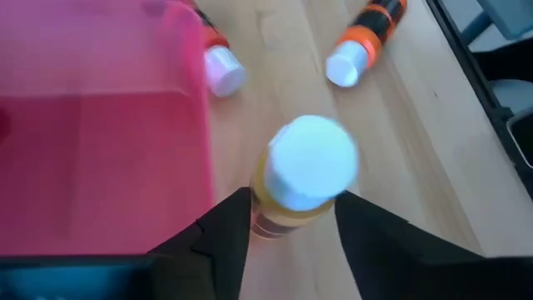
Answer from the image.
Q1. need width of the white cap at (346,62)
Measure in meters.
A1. 0.027 meters

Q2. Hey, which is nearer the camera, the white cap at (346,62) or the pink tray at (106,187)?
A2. The pink tray

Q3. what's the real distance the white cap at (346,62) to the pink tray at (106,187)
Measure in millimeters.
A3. 180 millimeters

